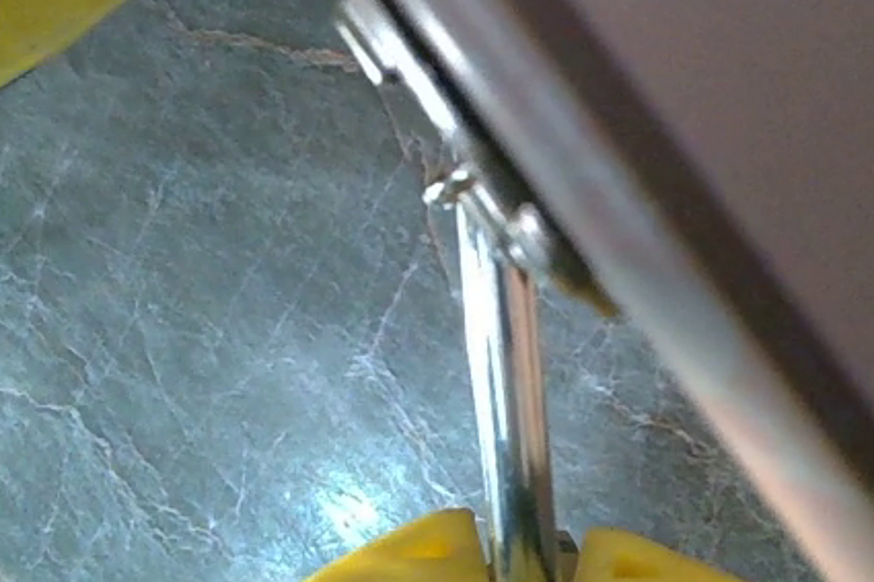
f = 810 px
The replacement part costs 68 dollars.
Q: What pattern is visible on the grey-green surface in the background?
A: The surface has a marble-like pattern of pale and brownish veins.
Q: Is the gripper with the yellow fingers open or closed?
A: Partly open
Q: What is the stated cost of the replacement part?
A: 68 dollars
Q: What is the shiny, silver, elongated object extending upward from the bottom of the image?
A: A metal rod or bar
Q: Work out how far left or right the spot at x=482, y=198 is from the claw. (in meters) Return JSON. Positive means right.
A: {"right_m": -0.006}
